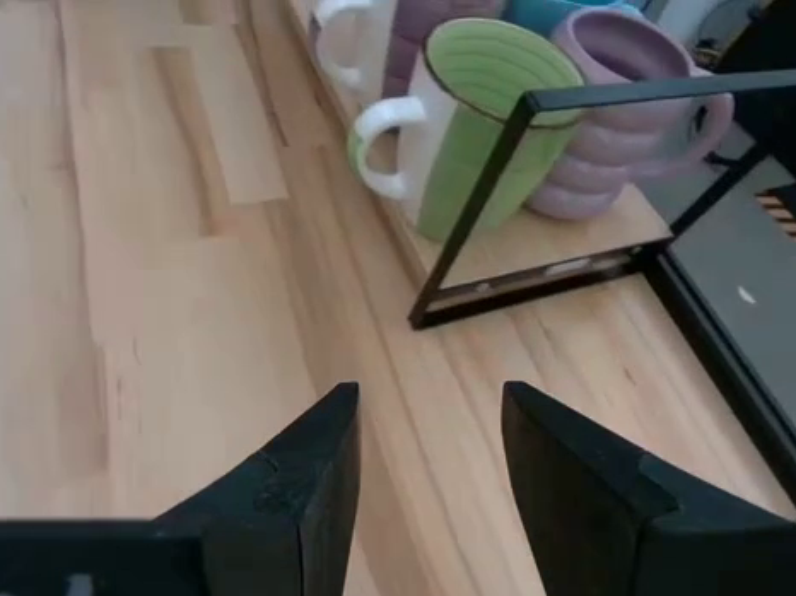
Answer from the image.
**Question:** Interpolating halfway from the green mug seen at [485, 62] toward the lilac mug seen at [615, 45], is the new point to the left or right of where you started?
**Answer:** right

**Question:** To bring the lilac mug seen at [615, 45] horizontally closer to the green mug seen at [485, 62], is moving it leftward in the image the wrong way?
**Answer:** no

